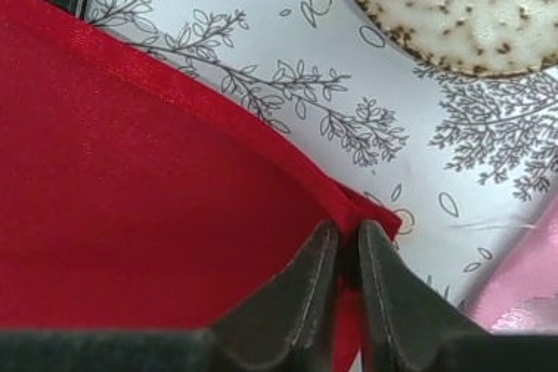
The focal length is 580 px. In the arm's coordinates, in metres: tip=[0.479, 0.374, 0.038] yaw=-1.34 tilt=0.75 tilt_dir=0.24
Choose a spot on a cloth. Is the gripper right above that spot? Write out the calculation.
Cloth: pixel (73, 186)
Spot straight below the gripper: (347, 234)
Error right in the picture ~ -0.076 m
Error up in the picture ~ 0.010 m
Picture right, in the arm's axes = (cos(yaw), sin(yaw)) = (cos(-1.34), sin(-1.34)) = (0.229, -0.973)
Picture up, in the arm's axes = (-sin(yaw), cos(yaw)) = (0.973, 0.229)
Move = error right * picture right + error up * picture up = -0.076 * (0.229, -0.973) + 0.010 * (0.973, 0.229) = (-0.008, 0.076) m
Target = tip + move = (0.479, 0.374) + (-0.008, 0.076) = (0.471, 0.450) m
Length of the move = sqrt((-0.008)**2 + 0.076**2) = 0.076 m
Lined up (within 0.02 m)? 0.076 >= 0.02, so no
